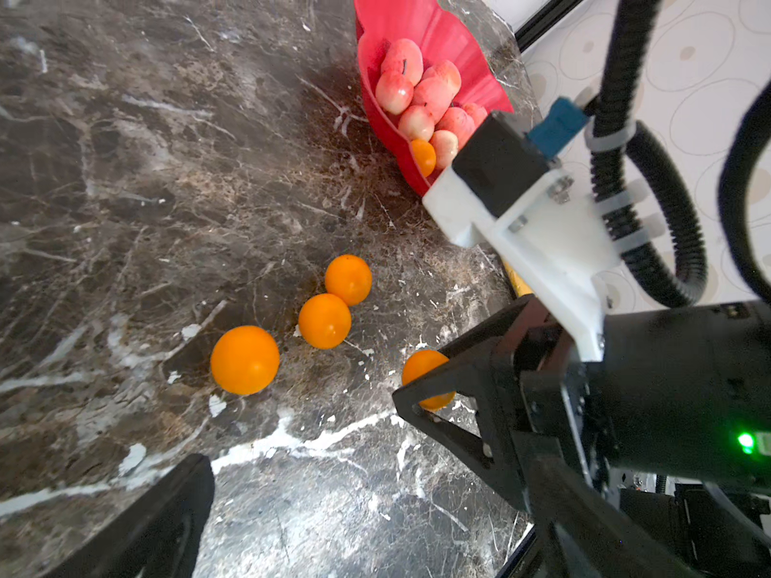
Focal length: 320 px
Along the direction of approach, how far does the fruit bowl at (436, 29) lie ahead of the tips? 380 millimeters
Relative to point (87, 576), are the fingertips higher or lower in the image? Higher
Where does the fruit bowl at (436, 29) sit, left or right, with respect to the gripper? Right
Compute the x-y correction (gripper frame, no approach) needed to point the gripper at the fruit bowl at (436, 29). 75 millimeters to the right, 166 millimeters up
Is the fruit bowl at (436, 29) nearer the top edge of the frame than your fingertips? Yes
